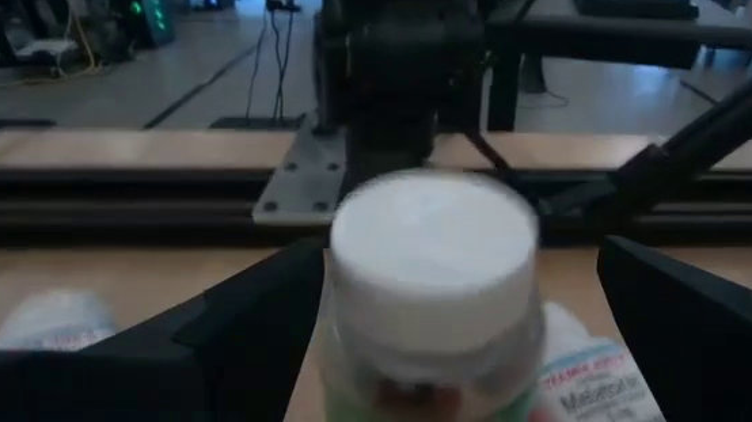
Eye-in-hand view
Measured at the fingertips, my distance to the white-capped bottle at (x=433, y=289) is 2.8 cm.
